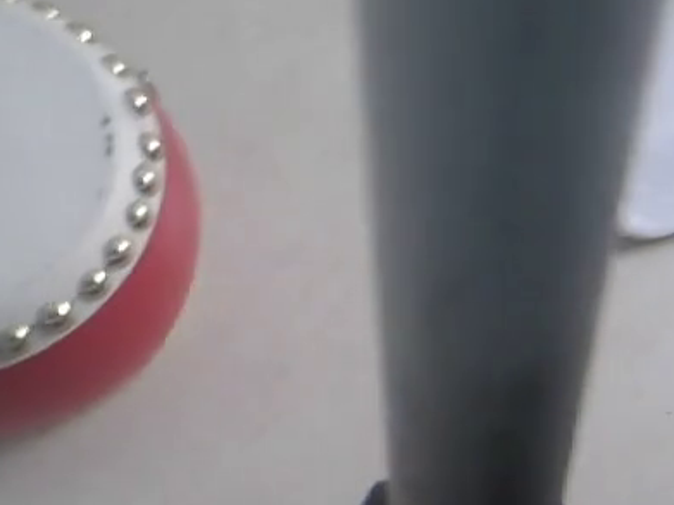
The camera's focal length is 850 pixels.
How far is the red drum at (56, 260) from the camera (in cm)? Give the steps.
Physical size ≈ 12.9 cm
Opposite edges: (56, 9), (56, 419)
Apparent size = 419 - 9 = 410 px
Distance = focal length × physical size / apparent size = 850 × 12.9 / 410 = 26.7 cm
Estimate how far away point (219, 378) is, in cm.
34.8
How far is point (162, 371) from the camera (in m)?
0.344
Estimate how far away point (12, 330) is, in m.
0.237
